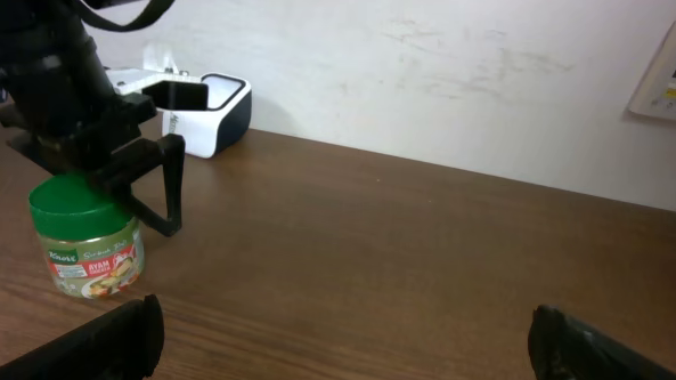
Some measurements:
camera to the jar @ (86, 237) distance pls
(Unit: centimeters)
26.2 centimeters
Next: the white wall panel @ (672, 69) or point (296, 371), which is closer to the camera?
point (296, 371)
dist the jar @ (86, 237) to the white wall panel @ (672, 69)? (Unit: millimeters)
714 millimeters
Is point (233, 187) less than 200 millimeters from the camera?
no
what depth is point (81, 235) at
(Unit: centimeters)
26.1 centimeters
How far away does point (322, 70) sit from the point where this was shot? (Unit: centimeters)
58.3 centimeters
